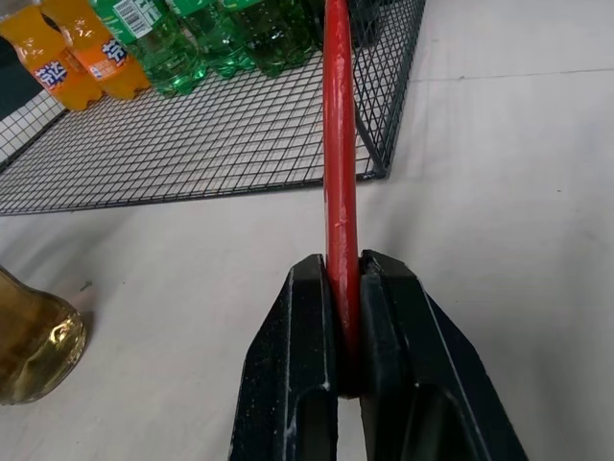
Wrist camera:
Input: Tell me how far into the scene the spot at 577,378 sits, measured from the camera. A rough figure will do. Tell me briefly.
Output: I'd say 5 inches.
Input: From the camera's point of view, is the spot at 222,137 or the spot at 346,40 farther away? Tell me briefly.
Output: The spot at 222,137 is further.
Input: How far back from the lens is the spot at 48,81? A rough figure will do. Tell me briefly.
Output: The depth is 18 inches.
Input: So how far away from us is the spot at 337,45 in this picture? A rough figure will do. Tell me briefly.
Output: The depth is 3 inches.
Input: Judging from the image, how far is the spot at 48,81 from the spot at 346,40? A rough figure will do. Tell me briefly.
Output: The distance is about 20 inches.
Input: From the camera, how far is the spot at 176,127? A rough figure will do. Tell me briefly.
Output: Its depth is about 14 inches.
